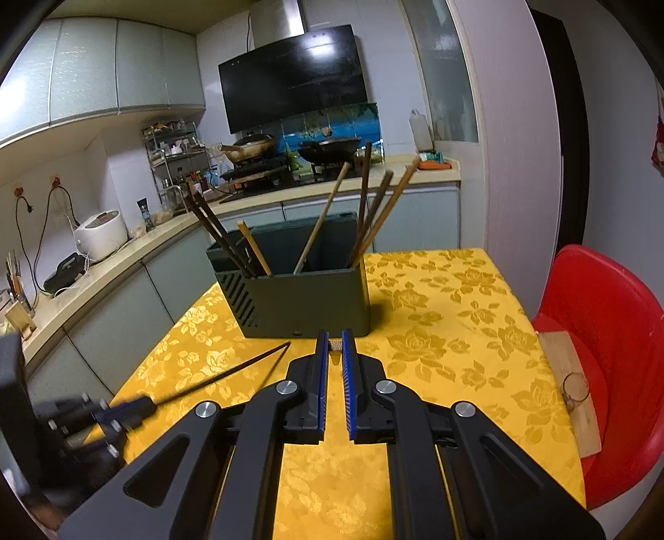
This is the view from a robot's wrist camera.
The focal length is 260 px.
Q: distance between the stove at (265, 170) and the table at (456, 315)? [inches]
43 in
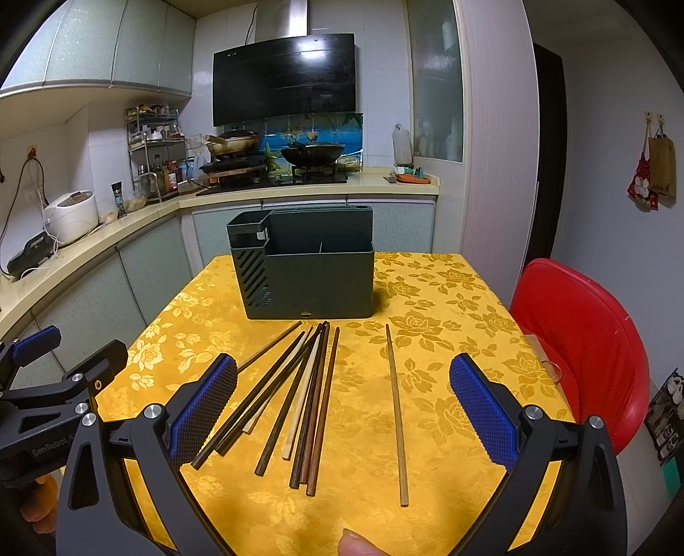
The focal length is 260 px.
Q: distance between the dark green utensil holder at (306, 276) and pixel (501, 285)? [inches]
35 in
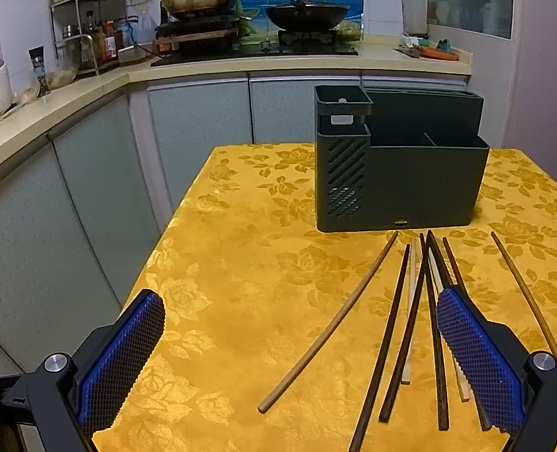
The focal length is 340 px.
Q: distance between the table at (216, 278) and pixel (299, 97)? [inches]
33 in
